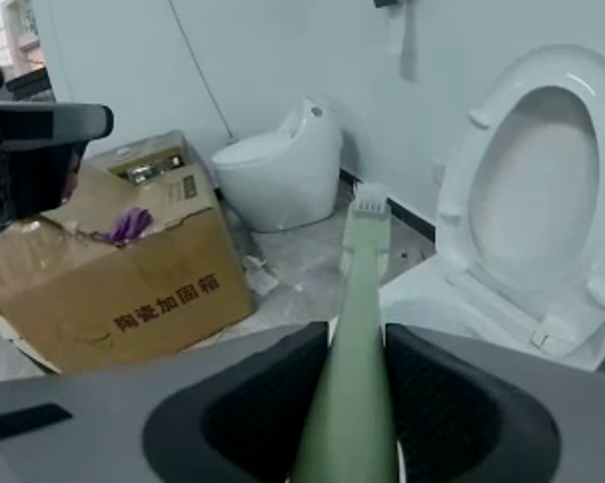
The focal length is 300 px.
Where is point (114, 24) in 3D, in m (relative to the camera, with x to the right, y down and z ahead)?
(-1.124, -1.140, 1.337)

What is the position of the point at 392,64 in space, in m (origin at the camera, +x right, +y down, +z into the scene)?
(0.341, -0.696, 1.019)

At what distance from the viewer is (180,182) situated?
1.18 m

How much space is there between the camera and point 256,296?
1.27m

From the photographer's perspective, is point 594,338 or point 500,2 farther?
point 500,2

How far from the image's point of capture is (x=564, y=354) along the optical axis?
0.36 meters

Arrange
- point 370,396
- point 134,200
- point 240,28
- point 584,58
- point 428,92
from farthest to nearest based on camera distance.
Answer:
point 240,28
point 134,200
point 428,92
point 584,58
point 370,396

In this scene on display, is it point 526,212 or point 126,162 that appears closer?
point 526,212

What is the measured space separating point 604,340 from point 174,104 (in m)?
2.08

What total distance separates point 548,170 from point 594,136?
99 millimetres

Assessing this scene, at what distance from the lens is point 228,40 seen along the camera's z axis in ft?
5.18

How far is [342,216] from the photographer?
63.59 inches

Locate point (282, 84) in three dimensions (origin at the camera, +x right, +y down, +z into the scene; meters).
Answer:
(-0.159, -1.008, 1.804)

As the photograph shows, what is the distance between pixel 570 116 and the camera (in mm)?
303

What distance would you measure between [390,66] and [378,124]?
30.3 centimetres

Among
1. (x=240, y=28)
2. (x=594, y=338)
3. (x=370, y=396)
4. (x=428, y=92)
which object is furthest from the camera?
(x=240, y=28)

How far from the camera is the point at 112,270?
0.86 metres

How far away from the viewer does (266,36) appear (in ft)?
5.33

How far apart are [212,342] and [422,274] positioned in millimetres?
814

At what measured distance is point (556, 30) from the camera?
1.380 feet

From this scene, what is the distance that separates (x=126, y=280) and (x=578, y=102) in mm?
1135

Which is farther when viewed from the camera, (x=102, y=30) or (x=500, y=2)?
(x=102, y=30)

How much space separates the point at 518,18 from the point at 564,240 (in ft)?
1.88
